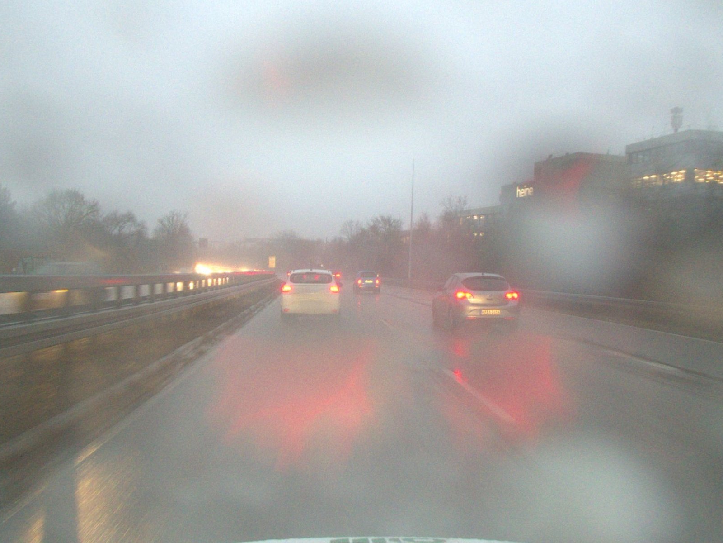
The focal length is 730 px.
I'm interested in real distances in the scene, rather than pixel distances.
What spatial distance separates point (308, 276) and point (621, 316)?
1160 cm

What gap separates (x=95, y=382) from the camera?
30.0 feet

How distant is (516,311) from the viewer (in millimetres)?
17860

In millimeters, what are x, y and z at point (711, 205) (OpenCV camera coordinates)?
(13198, -2365, 27753)

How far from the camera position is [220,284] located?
26.5 m

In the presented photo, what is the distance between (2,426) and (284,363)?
511 inches

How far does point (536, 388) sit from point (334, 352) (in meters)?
5.38

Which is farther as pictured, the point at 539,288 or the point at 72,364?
the point at 539,288

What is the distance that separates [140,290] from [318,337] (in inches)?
244

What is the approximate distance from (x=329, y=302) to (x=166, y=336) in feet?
18.4

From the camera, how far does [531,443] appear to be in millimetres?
6797

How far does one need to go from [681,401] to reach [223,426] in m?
5.62

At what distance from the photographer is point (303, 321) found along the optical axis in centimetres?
1972

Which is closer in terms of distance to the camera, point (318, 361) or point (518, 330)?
point (518, 330)

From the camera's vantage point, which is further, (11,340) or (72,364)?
(72,364)

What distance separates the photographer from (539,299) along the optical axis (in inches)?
700

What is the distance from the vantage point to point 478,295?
706 inches

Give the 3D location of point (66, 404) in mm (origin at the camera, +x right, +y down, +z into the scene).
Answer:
(-3176, 1365, 7805)

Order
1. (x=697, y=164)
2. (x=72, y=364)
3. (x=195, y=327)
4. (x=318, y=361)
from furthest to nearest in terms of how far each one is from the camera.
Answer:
(x=697, y=164) → (x=318, y=361) → (x=195, y=327) → (x=72, y=364)

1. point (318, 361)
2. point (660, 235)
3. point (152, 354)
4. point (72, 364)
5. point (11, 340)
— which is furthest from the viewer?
point (660, 235)

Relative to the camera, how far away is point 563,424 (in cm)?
756

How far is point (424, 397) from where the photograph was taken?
8.76m

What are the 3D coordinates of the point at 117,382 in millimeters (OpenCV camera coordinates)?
(-3113, 1346, 9279)
